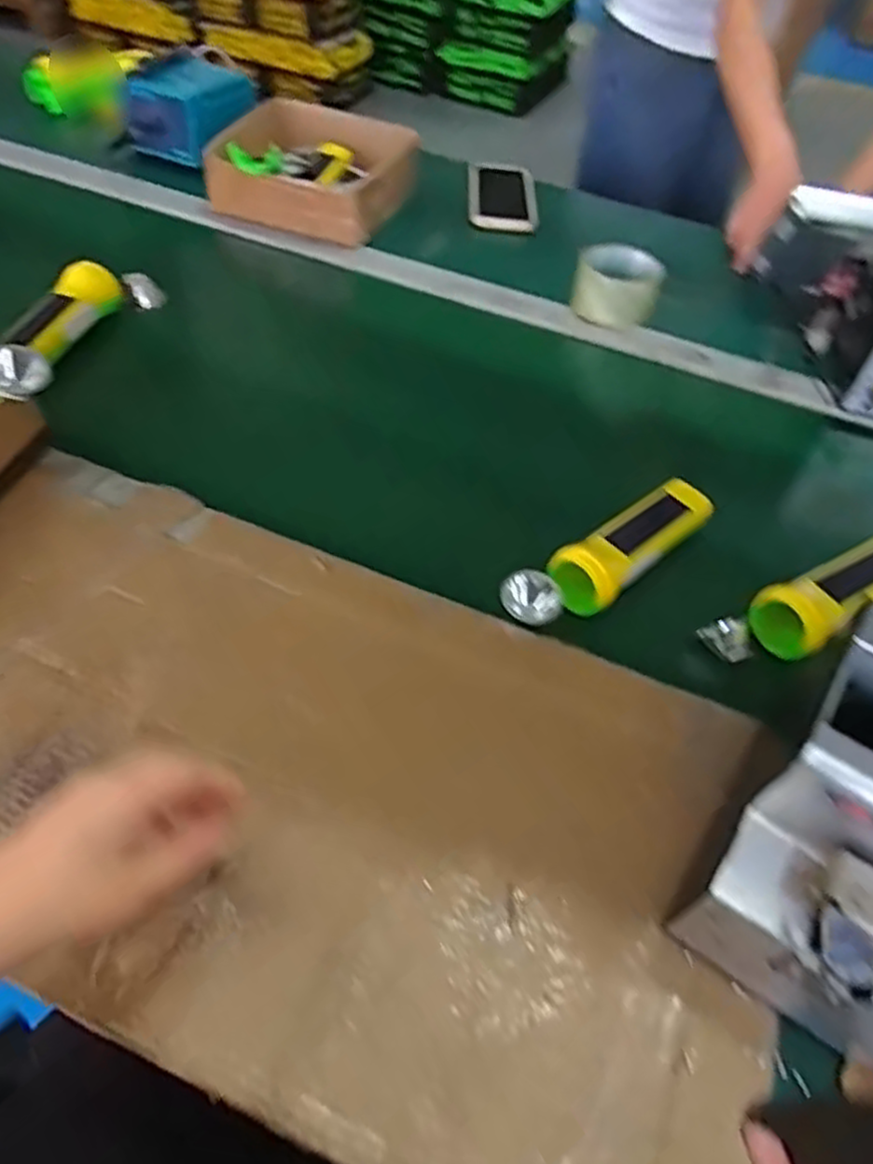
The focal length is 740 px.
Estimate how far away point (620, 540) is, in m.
0.579
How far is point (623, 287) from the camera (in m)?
0.825
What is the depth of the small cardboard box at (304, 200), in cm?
92.2
